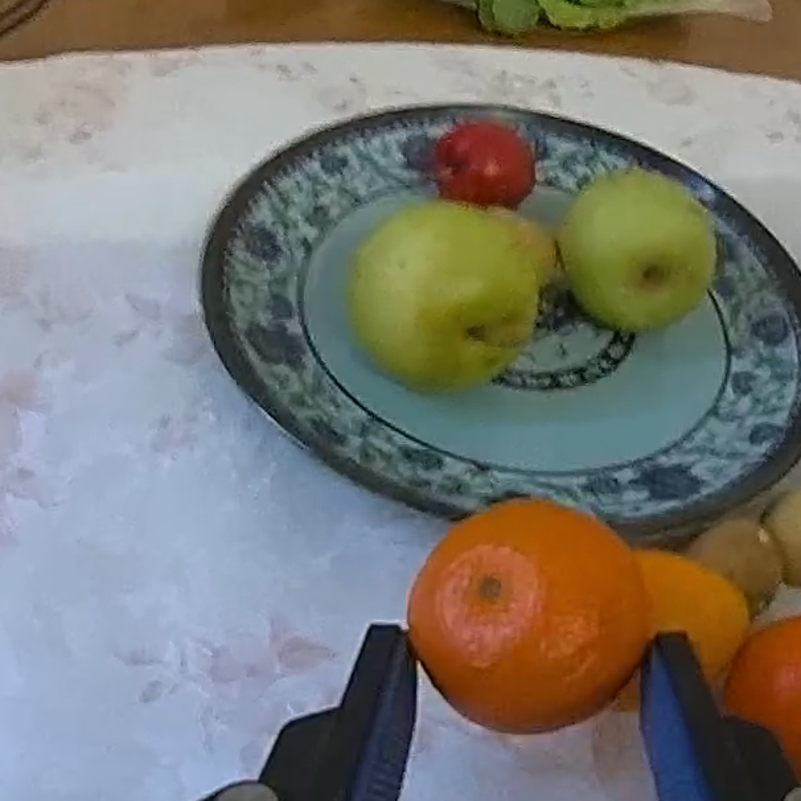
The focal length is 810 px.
Operator: If the small red fruit at pixel <476, 163> were put where the orange at pixel <528, 611> is and the orange at pixel <528, 611> where the small red fruit at pixel <476, 163> is, would the orange at pixel <528, 611> be moving away from the camera?
Robot: yes
Operator: Is the strip of image to the left of the round blue patterned plate at pixel <653, 431> narrower than the strip to its right?
Robot: no
Operator: From which side should air be blown at the round blue patterned plate at pixel <653, 431> to move it toward the photo's middle, left or right?
Robot: right
